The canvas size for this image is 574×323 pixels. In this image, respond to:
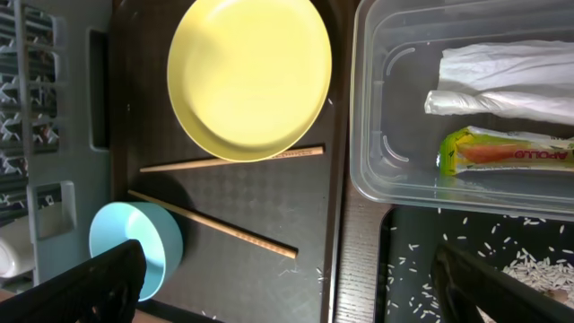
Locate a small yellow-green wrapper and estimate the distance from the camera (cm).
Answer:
(507, 153), 22.4 cm

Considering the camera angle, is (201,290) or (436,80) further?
(201,290)

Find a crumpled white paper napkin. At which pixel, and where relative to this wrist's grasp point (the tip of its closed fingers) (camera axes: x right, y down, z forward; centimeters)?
(511, 81), offset (17.6, -9.6, 12.8)

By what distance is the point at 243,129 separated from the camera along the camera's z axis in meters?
0.32

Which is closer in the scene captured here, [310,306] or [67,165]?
[310,306]

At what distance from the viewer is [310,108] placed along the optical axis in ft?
0.95

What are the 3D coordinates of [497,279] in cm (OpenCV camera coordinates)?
(4.9, 2.8, 6.6)

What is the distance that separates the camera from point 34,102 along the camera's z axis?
1.004ft

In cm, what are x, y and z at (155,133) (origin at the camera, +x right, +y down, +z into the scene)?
(-16.2, -3.4, 36.5)

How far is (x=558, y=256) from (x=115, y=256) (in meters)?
0.31

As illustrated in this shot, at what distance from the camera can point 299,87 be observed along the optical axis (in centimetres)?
29.2

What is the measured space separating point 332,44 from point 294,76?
47 mm

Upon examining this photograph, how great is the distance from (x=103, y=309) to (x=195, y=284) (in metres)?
0.32

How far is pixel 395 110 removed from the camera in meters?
0.27

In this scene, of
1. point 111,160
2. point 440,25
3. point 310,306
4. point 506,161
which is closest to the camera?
point 506,161

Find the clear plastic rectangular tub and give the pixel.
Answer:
[368,107]

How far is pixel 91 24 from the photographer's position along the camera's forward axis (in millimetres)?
352

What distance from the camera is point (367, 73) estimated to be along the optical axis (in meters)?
0.27

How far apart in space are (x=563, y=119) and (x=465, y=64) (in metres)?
0.08

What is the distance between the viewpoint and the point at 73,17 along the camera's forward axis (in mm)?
333
